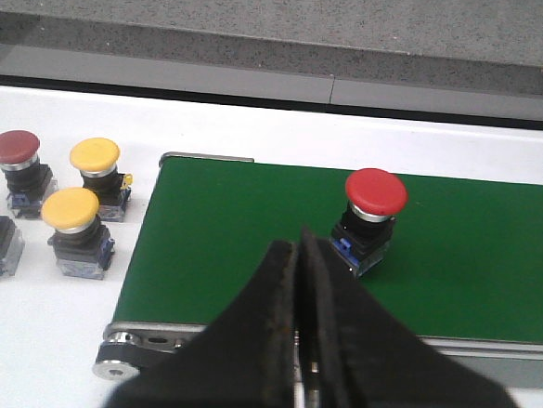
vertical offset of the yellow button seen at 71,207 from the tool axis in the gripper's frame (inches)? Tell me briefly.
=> Go 2.9 inches down.
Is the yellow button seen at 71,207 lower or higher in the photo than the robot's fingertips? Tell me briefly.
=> The yellow button seen at 71,207 is higher in the photo.
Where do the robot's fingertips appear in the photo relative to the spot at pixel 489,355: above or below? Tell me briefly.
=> The robot's fingertips appear above the spot at pixel 489,355 in the photo.
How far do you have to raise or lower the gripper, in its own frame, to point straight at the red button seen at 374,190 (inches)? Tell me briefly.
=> Shift 1.6 inches down.
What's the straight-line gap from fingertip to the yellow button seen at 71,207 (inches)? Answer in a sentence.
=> The gap between the jaw tips and the yellow button seen at 71,207 is about 10.7 inches.
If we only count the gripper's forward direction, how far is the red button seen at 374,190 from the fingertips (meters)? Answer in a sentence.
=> The gripper's remaining advance to be level with the red button seen at 374,190 is 0.162 meters.
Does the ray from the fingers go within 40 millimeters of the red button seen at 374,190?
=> no
